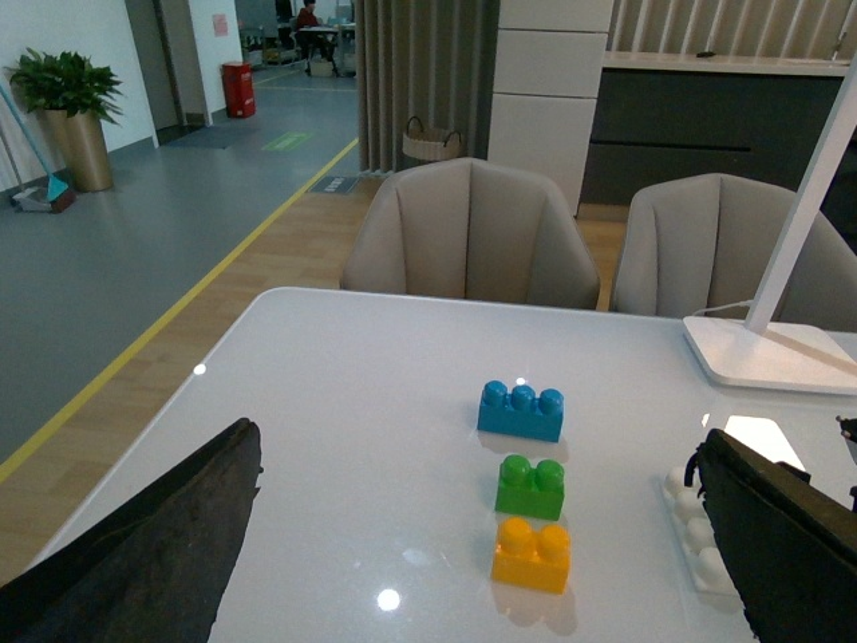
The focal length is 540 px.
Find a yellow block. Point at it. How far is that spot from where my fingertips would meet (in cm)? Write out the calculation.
Where the fingertips would meet: pixel (474, 442), depth ≈ 10.2 cm
Yellow block: pixel (530, 559), depth ≈ 43.7 cm
Ahead = object depth - fingertip depth = 43.7 - 10.2 = 33.5 cm
Right of the fingertips ≈ 7.6 cm
Down from the fingertips ≈ 16.8 cm
Distance = sqrt(ahead^2 + right^2 + down^2) = sqrt(33.5^2 + 7.6^2 + 16.8^2) = 38.2 cm
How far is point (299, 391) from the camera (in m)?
0.698
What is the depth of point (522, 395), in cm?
59.7
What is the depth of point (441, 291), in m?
1.070
